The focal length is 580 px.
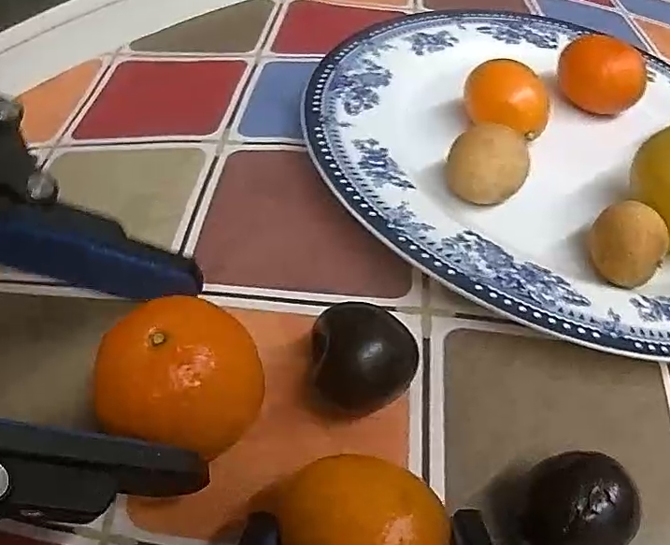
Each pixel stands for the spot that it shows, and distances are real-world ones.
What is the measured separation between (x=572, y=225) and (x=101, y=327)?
0.508ft

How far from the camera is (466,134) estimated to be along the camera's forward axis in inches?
7.32

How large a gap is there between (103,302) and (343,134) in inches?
3.87

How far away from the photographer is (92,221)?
130 mm

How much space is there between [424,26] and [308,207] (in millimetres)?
134

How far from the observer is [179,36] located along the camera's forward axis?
28.6 cm

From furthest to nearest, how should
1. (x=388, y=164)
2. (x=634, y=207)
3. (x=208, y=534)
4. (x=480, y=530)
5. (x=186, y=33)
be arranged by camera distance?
1. (x=186, y=33)
2. (x=388, y=164)
3. (x=634, y=207)
4. (x=208, y=534)
5. (x=480, y=530)

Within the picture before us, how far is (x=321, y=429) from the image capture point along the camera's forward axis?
5.46 inches

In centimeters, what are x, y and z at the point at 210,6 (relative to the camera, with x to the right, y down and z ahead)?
(-7.4, -16.1, 31.4)

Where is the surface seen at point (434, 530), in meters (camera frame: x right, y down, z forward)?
(0.018, 0.047, 0.097)

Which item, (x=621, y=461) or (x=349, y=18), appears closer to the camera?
(x=621, y=461)

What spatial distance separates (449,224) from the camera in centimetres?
17.4

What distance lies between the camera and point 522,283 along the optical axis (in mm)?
156

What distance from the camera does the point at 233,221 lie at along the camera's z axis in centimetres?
18.8

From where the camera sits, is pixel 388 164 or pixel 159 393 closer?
pixel 159 393

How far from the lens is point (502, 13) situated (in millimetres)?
280

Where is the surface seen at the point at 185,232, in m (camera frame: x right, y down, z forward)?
(-0.049, -0.014, 0.185)

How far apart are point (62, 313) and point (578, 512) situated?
0.152m

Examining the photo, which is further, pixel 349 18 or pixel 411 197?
pixel 349 18

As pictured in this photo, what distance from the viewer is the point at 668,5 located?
385 mm

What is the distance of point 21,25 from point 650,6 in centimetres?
45.6

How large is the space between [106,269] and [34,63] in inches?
8.98

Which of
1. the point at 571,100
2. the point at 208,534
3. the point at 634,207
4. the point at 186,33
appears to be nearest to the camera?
the point at 208,534
